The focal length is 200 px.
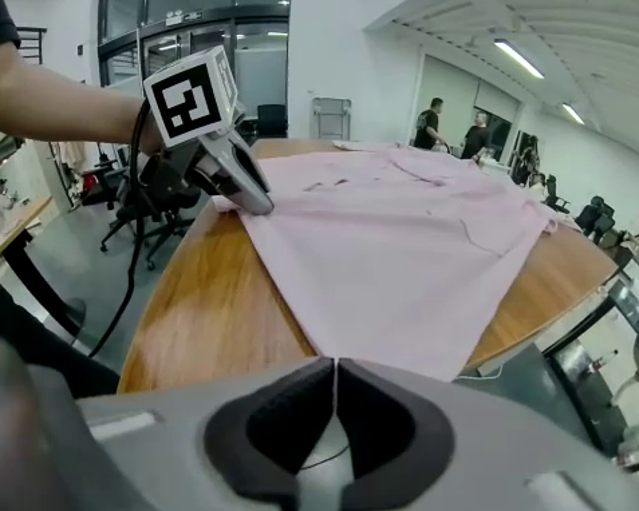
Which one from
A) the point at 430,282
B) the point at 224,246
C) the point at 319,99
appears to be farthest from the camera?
the point at 319,99

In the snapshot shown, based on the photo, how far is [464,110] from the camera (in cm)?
334.9

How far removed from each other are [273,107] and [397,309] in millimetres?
4041

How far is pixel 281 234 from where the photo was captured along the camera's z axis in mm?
237

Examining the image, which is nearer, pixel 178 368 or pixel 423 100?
pixel 178 368

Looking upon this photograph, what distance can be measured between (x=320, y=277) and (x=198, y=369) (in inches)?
4.98

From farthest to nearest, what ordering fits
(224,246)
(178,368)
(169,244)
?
(169,244) > (224,246) > (178,368)

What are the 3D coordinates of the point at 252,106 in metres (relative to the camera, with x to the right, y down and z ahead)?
(-1.251, -2.695, 3.122)

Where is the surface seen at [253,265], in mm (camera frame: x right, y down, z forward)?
(-68, 10, 204)

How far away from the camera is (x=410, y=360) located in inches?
4.80

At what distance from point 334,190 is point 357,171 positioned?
0.441 feet

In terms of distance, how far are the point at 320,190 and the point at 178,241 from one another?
1686 mm

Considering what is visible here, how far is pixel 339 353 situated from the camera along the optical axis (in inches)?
5.44

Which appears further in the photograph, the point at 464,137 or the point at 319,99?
the point at 464,137

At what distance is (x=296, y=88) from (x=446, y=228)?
380.9 cm

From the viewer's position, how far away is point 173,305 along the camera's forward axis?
16.2 centimetres

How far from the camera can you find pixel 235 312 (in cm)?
16.2

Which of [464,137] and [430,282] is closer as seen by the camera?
[430,282]

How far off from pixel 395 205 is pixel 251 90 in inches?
162.45

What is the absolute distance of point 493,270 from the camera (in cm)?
19.2

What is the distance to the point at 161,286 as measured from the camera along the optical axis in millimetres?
178

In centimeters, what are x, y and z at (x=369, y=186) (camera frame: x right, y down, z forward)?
(9.0, -12.9, 35.6)

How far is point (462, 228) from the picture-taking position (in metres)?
0.254
